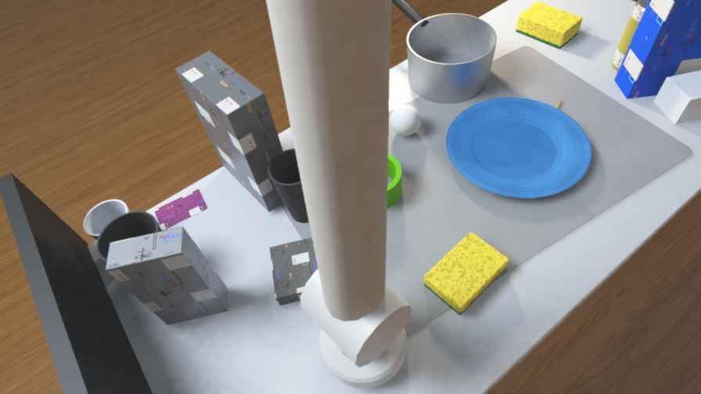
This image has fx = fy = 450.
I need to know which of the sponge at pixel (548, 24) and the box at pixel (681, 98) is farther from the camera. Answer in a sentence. Given the sponge at pixel (548, 24) and the box at pixel (681, 98), the farther one from the lens is the sponge.
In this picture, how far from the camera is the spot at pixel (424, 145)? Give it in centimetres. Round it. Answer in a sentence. Looking through the camera, the spot at pixel (424, 145) is about 83 cm away.
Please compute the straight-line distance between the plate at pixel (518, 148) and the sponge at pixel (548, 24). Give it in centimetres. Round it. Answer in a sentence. In the real scene, the plate at pixel (518, 148) and the sponge at pixel (548, 24) are separated by 34 cm, point to point.
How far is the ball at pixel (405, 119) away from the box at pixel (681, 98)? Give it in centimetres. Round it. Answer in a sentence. Going straight from the ball at pixel (405, 119) to the box at pixel (681, 98) covers 47 cm.
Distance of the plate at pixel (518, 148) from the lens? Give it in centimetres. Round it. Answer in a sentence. The camera sees the plate at pixel (518, 148) at a depth of 80 cm.
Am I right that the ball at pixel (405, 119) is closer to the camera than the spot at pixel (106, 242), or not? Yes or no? no
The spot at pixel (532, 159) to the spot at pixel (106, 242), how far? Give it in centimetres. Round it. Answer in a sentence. The distance separating the spot at pixel (532, 159) and the spot at pixel (106, 242) is roughly 70 cm.
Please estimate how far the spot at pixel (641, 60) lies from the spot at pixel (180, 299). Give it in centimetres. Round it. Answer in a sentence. The 3D distance between the spot at pixel (641, 60) and the spot at pixel (180, 299) comes to 86 cm.
